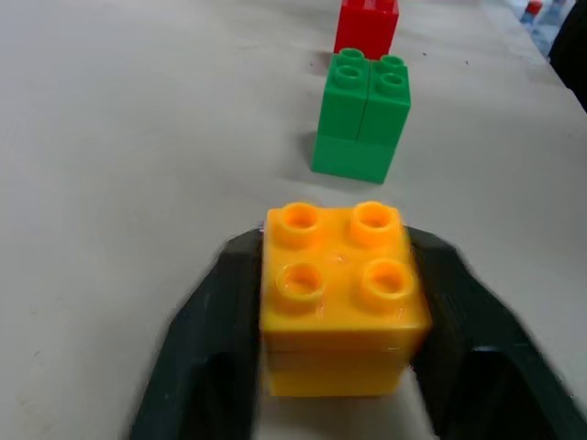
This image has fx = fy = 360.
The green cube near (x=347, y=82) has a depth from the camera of 0.13m.
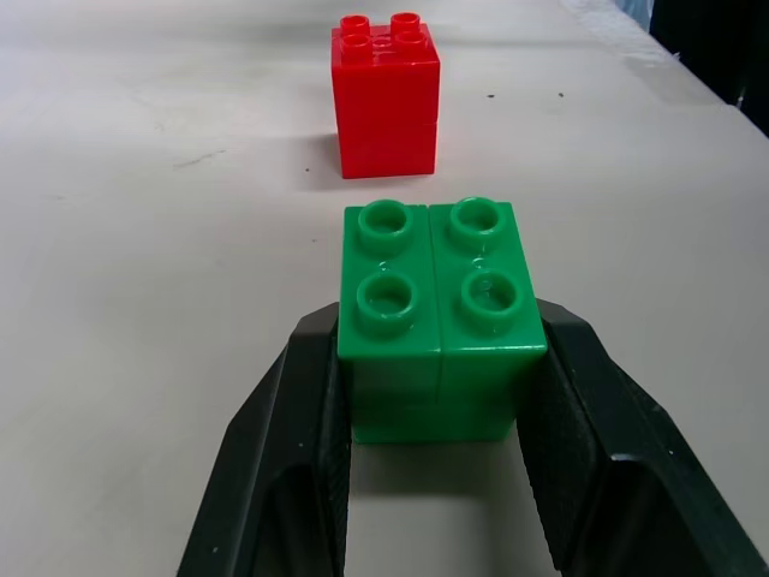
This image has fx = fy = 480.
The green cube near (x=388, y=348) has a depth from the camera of 0.07m.
